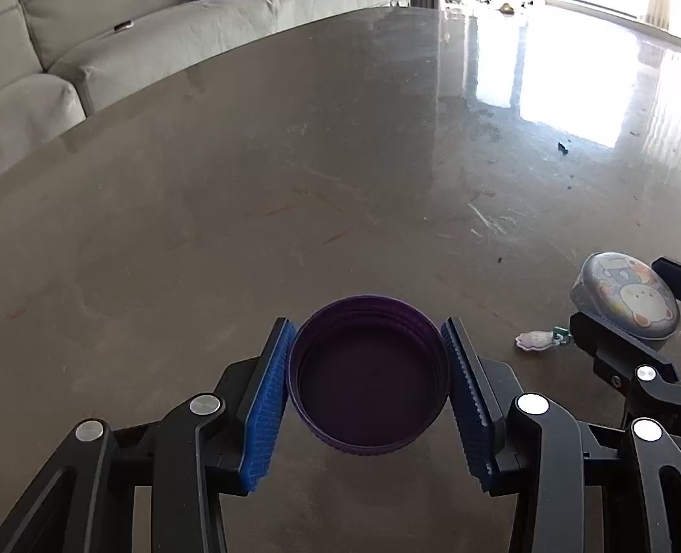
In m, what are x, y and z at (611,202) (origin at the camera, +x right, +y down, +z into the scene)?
(0.191, -0.048, 0.231)

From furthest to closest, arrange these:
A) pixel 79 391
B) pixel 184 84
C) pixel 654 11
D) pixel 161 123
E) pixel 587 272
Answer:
pixel 654 11 → pixel 184 84 → pixel 161 123 → pixel 79 391 → pixel 587 272

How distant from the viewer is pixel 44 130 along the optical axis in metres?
0.769

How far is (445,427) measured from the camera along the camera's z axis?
153mm

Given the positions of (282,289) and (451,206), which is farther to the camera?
(451,206)

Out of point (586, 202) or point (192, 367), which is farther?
point (586, 202)

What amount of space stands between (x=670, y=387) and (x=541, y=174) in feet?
0.677

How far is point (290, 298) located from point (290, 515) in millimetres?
110

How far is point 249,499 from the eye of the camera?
140mm

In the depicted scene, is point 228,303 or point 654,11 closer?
point 228,303

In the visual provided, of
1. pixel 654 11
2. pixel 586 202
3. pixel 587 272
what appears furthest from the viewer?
pixel 654 11

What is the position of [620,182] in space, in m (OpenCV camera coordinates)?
(0.214, -0.067, 0.245)

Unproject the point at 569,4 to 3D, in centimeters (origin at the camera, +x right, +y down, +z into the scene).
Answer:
(200.5, -235.5, 247.5)

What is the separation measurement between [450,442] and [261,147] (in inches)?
10.37

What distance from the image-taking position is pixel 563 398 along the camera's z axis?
0.498 ft

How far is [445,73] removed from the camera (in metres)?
0.399

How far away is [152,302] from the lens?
0.696 feet

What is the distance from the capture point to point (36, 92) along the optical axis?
2.496 ft

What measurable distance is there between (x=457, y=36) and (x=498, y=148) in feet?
1.141

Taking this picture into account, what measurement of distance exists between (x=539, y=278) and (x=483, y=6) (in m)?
3.125

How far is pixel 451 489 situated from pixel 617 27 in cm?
376.8

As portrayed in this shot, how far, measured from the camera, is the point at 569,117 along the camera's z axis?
1.033ft

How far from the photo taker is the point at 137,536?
126 mm
